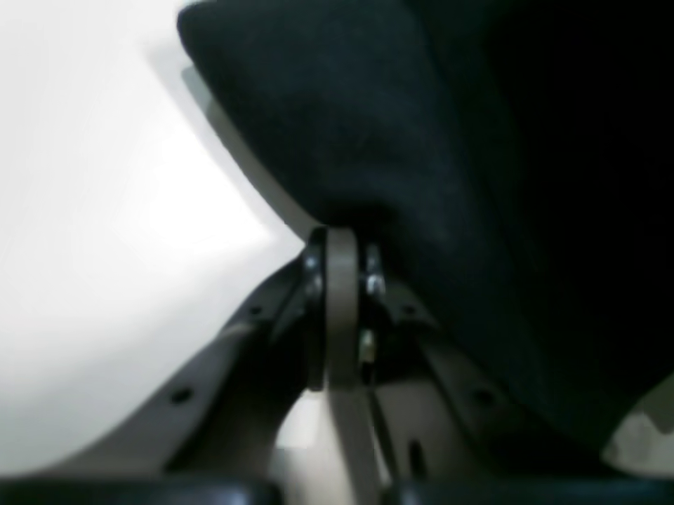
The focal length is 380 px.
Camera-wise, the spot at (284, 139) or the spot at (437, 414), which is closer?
the spot at (437, 414)

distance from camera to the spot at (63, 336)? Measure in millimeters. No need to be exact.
roughly 103 millimetres

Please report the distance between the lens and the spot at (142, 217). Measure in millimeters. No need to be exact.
roughly 110 millimetres

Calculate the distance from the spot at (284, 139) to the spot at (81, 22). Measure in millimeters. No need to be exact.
roughly 64 millimetres

